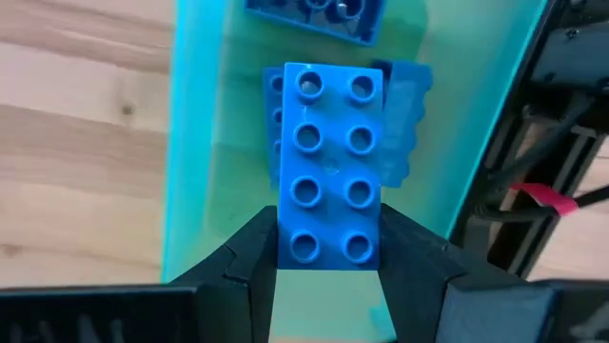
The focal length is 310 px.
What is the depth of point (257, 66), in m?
0.168
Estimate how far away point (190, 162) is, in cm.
18.3
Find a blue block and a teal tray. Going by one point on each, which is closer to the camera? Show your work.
Blue block: pixel (333, 94), depth ≈ 9.9 cm
Teal tray: pixel (466, 36), depth ≈ 17.2 cm
Compare the depths: 9.9 < 17.2
Closer to the camera: blue block
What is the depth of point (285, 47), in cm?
16.6
